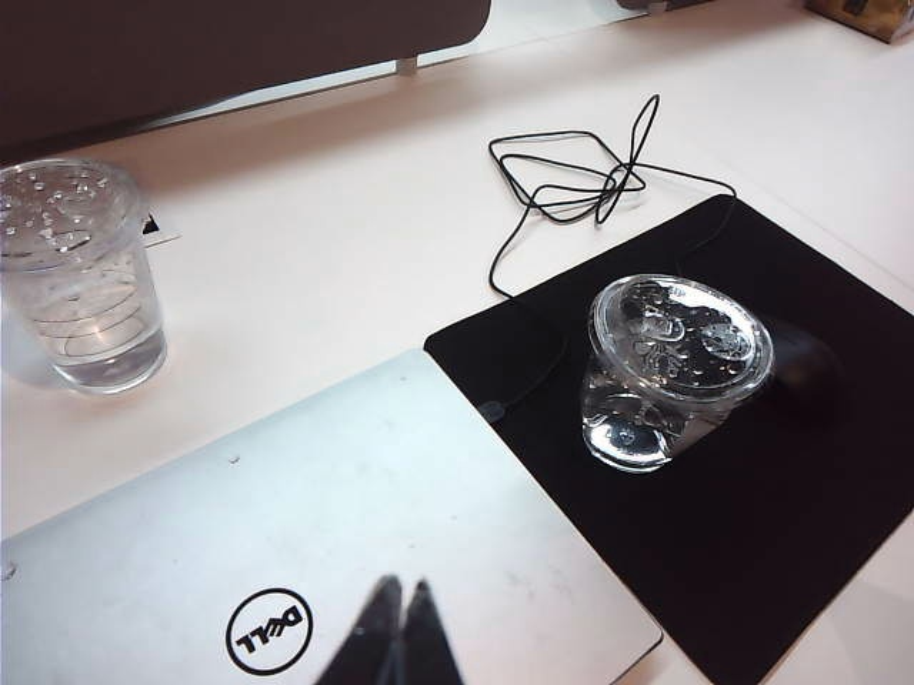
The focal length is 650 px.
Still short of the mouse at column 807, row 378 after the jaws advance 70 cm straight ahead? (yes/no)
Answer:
no
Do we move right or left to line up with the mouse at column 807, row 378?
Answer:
right
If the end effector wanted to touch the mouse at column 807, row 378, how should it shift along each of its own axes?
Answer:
23.9 cm to the right, then 15.9 cm down, then 31.8 cm forward
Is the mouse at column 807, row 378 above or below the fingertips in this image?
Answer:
above
